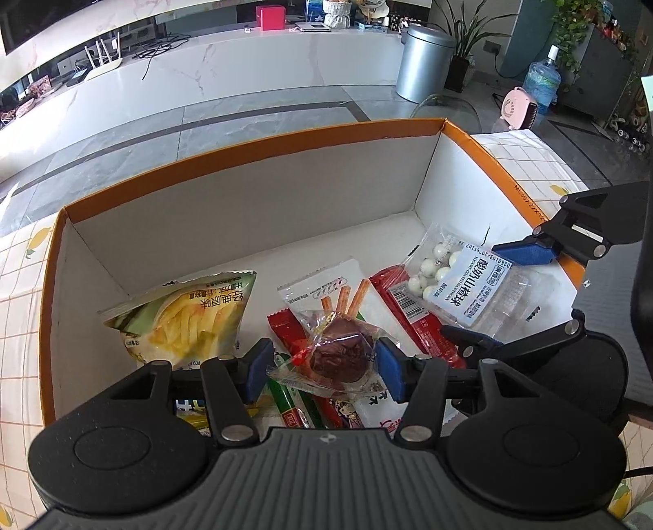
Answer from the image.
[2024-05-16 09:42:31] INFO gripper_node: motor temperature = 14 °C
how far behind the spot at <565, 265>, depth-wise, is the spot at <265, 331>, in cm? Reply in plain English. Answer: The distance from the camera to the spot at <265, 331> exceeds that to the spot at <565, 265> by 6.7 cm.
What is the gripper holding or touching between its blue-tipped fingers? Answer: A clear plastic-wrapped brown snack
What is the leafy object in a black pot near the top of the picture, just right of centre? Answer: A potted plant
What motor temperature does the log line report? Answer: 14 °C
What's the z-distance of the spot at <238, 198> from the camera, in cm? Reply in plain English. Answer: In camera coordinates, the spot at <238, 198> has a depth of 19.2 cm.
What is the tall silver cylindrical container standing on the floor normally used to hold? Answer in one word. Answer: Trash
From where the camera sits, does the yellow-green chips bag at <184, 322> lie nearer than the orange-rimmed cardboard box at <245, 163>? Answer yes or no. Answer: yes
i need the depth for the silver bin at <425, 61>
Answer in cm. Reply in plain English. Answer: From the viewpoint of this photo, the silver bin at <425, 61> is 111.5 cm away.
